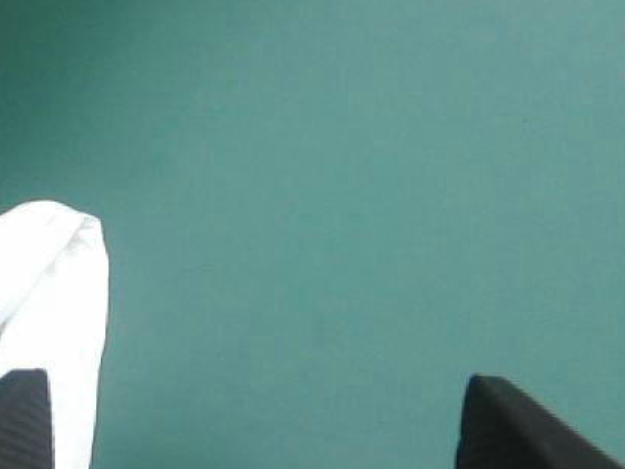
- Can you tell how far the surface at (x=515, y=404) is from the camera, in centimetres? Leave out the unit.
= 11.0
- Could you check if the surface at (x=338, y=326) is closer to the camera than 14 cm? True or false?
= false
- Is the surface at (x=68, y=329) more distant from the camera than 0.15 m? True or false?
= true
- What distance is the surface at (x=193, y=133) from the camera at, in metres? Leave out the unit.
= 0.349
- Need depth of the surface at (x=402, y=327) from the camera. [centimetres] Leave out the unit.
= 34.7
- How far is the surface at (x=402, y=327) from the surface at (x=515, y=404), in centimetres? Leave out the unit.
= 23.8
